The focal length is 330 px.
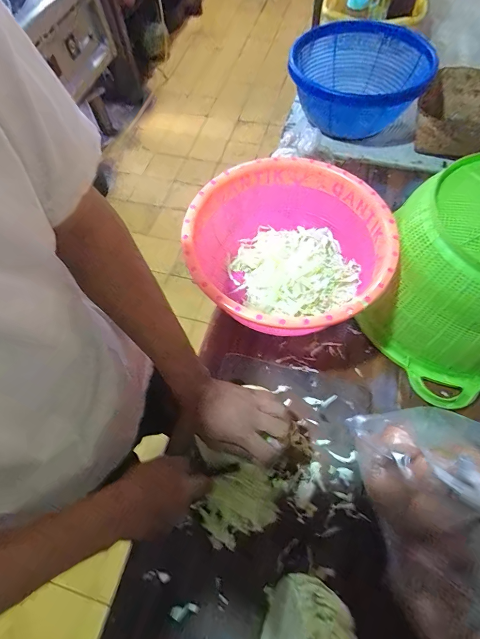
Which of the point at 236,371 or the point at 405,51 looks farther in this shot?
the point at 405,51

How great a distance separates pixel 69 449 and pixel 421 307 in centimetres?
48.0

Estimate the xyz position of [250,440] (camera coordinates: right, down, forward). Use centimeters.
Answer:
(1.3, 14.4, 39.4)

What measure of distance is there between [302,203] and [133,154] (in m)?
1.509

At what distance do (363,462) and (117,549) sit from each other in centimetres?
93.8

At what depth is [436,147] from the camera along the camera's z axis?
698mm

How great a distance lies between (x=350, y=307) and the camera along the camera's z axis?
0.436 metres

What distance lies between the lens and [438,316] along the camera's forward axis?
0.462 metres

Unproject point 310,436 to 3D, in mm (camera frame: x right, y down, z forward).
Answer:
(107, 177, 498)

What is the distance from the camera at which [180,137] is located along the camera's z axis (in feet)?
6.385

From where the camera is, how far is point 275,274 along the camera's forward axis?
1.956 ft

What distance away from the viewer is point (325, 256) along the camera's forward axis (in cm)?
58.1

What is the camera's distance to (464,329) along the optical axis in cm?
45.2

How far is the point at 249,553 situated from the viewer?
0.436 meters

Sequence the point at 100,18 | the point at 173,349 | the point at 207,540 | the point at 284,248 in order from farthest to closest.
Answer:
the point at 100,18
the point at 284,248
the point at 207,540
the point at 173,349

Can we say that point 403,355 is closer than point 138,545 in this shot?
No

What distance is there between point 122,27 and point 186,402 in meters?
1.998

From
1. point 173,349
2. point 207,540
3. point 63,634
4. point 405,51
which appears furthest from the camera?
point 63,634

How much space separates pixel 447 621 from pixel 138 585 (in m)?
0.362

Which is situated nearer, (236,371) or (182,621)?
(182,621)

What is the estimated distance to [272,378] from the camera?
0.543 meters

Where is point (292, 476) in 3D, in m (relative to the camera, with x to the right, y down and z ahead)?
(0.076, 0.226, 0.477)

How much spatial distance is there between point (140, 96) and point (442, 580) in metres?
2.279
